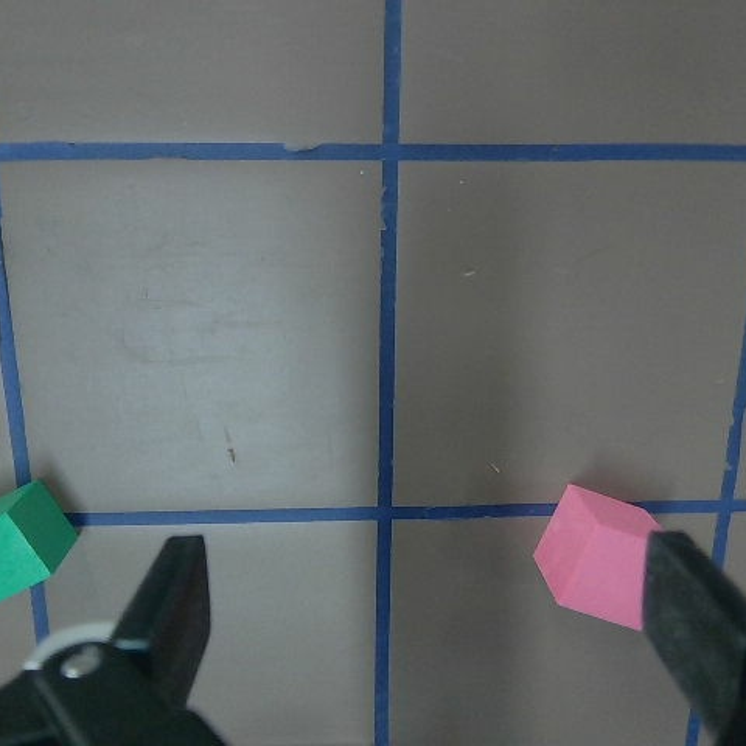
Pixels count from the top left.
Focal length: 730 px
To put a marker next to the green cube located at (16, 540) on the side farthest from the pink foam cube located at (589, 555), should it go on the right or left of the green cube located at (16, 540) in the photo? Left.
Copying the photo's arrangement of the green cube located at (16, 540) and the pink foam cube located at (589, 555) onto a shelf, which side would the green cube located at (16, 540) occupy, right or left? Left.
